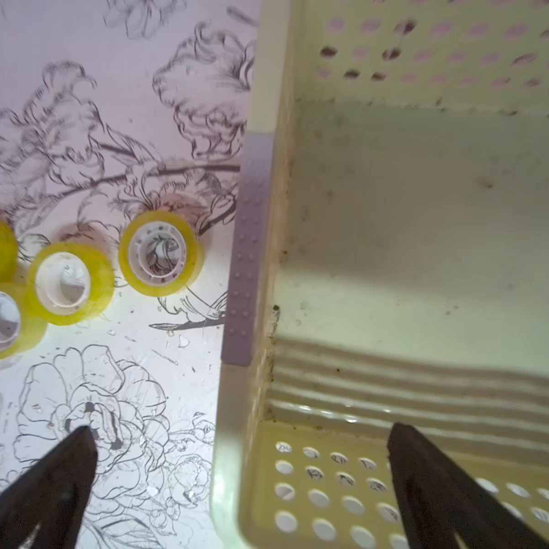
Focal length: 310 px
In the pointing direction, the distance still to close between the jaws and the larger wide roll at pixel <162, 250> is 12.5 cm.
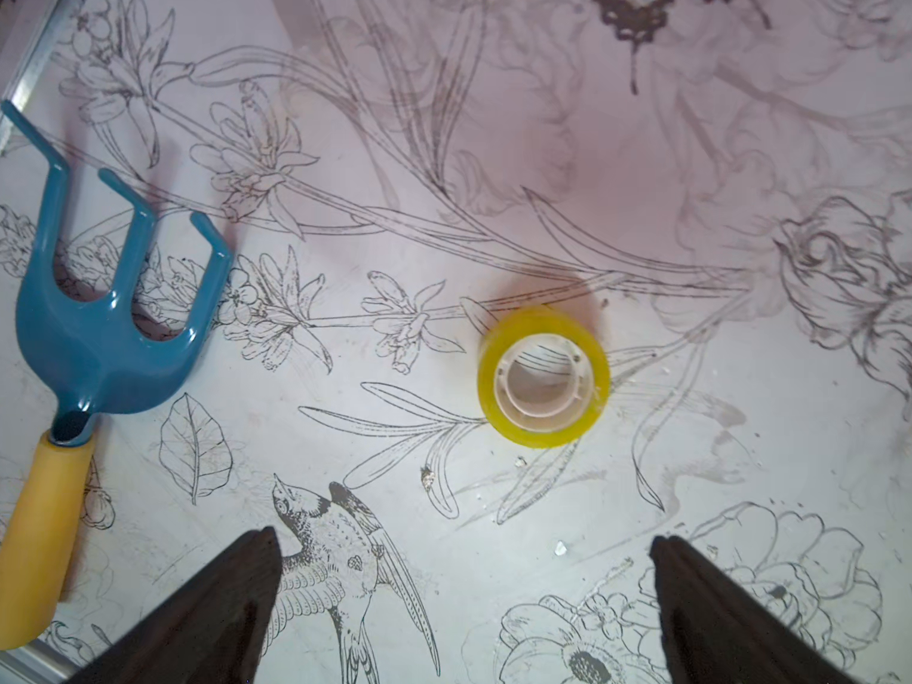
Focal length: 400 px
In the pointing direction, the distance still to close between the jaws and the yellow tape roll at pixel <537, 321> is 6.4 cm.
